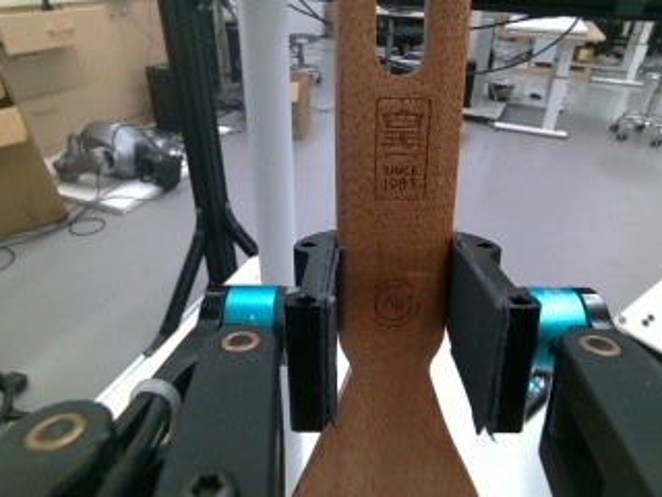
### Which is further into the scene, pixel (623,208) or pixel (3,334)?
pixel (623,208)

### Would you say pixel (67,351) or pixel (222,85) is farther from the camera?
pixel (222,85)

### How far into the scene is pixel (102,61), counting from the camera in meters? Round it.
2.7 meters

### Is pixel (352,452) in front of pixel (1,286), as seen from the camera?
yes

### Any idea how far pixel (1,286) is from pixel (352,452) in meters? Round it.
2.0 meters

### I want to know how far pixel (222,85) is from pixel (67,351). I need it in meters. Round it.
2.8 meters

